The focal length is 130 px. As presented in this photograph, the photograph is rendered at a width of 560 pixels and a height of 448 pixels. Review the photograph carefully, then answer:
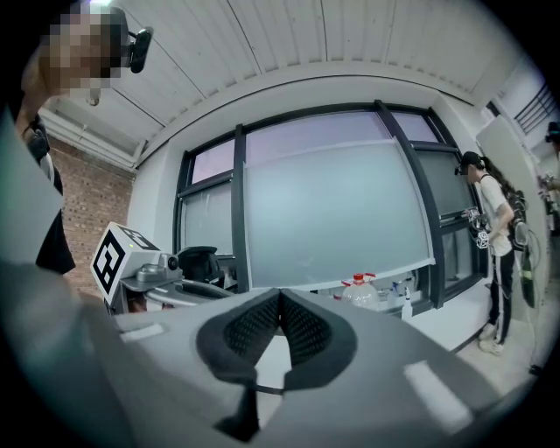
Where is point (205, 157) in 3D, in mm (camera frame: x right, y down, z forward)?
(-1013, -866, 1534)

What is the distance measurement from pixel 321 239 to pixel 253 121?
1.516m

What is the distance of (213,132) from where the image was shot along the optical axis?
4.516 feet

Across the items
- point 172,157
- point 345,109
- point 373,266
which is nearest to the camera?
point 373,266

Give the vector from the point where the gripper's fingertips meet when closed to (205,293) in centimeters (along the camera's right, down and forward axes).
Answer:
(-9.5, 4.4, 4.6)

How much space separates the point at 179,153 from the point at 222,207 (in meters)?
1.161

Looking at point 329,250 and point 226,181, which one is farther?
point 226,181

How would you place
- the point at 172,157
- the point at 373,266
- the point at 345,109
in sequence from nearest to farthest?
1. the point at 373,266
2. the point at 345,109
3. the point at 172,157

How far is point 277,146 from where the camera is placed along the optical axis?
50.07 inches

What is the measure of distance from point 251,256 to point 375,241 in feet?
3.449

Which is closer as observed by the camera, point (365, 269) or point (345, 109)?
point (365, 269)

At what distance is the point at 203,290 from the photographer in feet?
0.506

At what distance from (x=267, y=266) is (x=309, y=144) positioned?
1220 mm

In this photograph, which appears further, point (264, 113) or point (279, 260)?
point (264, 113)

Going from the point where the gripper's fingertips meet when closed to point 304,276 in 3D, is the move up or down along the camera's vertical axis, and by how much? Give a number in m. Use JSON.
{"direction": "down", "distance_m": 0.386}

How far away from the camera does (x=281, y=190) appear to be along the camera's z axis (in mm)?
1164

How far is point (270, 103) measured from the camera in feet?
3.748

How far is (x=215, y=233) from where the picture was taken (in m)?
1.247

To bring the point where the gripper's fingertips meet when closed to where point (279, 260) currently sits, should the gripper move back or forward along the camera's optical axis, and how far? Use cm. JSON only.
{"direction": "forward", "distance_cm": 97.2}

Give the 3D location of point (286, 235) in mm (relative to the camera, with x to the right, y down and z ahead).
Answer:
(48, 111, 1091)

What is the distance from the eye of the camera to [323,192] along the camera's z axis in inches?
42.16

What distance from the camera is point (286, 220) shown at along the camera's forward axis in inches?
43.63

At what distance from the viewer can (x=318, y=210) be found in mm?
1057

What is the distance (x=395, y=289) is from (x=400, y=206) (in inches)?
28.68

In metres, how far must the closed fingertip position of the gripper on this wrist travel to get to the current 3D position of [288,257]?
0.988

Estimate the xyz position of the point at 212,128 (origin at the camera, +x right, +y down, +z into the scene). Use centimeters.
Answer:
(-84.0, -115.6, 131.4)

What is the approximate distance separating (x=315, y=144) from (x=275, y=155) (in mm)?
415
